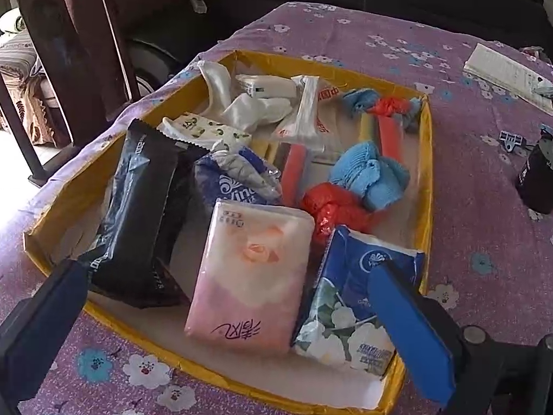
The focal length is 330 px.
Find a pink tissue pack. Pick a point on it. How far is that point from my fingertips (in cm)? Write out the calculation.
Where the fingertips would meet: at (228, 251), depth ≈ 13.1 cm
Pink tissue pack: at (249, 278), depth ≈ 16.2 cm
Forward = object depth − fingertip depth = 16.2 − 13.1 = 3.1 cm
Right of the fingertips ≈ 1.1 cm
Down from the fingertips ≈ 2.3 cm
Distance = √(forward² + right² + down²) = √(3.1² + 1.1² + 2.3²) = 4.0 cm
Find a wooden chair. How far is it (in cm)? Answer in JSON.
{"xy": [50, 44], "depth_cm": 65.6}
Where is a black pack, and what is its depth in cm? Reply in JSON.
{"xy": [137, 218], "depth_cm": 18.4}
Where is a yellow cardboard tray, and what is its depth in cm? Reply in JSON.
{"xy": [425, 174], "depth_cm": 22.7}
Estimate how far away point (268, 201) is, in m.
0.205
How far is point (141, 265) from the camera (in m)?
0.169
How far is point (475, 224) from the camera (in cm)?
22.2
